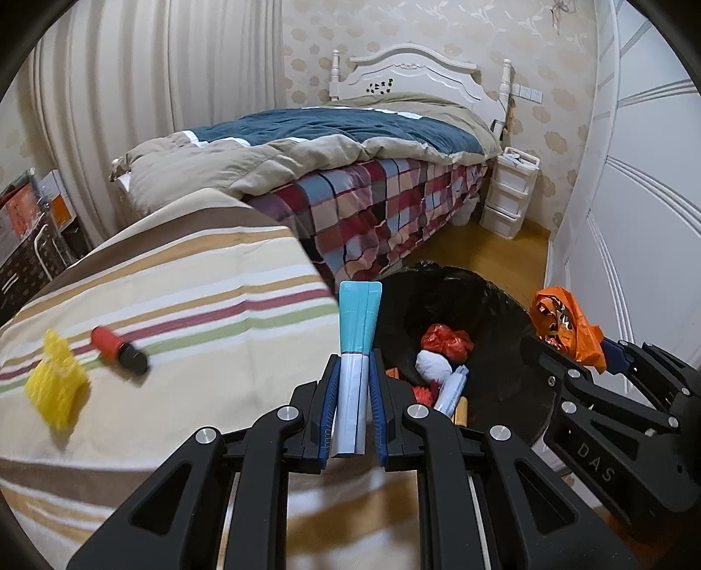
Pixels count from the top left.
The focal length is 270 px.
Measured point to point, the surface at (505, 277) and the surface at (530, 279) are 18 centimetres apart.
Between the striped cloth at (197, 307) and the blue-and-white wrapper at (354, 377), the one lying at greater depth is the striped cloth.
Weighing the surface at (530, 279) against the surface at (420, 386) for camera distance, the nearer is the surface at (420, 386).
